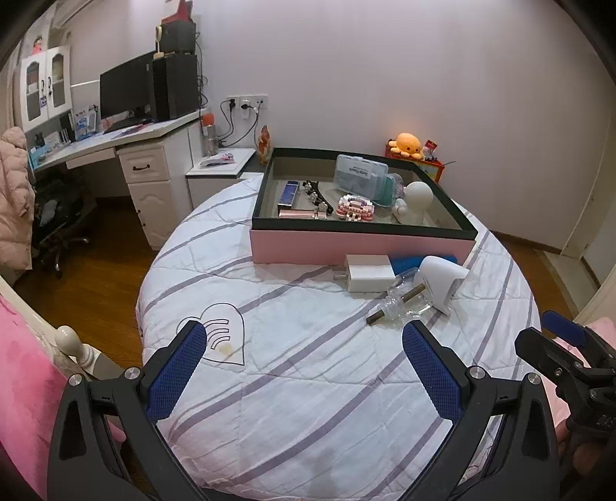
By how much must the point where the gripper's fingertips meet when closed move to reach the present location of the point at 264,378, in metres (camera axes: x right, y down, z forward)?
(-0.030, 0.063, 0.037)

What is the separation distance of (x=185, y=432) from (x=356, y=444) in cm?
12.9

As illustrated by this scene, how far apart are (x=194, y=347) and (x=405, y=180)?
0.462 meters

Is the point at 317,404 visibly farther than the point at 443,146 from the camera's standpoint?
No

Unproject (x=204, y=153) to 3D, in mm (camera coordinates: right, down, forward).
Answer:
(-586, -604, 1250)

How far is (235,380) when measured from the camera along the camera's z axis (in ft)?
0.535

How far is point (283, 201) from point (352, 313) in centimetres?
19.0

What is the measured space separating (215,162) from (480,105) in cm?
170.6

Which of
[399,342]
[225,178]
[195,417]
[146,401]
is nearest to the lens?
[146,401]

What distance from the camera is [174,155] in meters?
0.959

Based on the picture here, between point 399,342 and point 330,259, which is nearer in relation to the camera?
point 399,342

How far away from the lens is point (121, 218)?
1.522 meters

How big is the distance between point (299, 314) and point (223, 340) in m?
0.074

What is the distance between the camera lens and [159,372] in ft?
0.219

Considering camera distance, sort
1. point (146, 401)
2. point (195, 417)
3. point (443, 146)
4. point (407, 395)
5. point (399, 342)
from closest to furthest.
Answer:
point (146, 401)
point (195, 417)
point (407, 395)
point (399, 342)
point (443, 146)

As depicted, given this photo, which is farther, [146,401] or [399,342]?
[399,342]

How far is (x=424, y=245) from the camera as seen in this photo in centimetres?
25.4

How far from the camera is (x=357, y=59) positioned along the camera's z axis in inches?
37.73

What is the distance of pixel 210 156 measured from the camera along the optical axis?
1254mm

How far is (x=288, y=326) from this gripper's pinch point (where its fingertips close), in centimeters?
8.2

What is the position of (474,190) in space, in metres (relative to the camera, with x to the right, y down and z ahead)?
(1.300, -0.480, 1.400)

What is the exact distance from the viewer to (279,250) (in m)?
0.254

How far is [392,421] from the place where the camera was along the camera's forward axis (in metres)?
0.141

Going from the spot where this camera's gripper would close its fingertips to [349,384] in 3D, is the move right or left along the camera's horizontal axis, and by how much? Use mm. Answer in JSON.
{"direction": "right", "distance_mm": 38}

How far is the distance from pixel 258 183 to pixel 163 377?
0.386 meters

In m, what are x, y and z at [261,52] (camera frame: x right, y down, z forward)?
(-0.225, -1.123, 0.957)

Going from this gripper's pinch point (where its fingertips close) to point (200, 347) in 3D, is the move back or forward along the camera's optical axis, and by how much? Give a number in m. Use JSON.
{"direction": "back", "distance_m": 0.030}
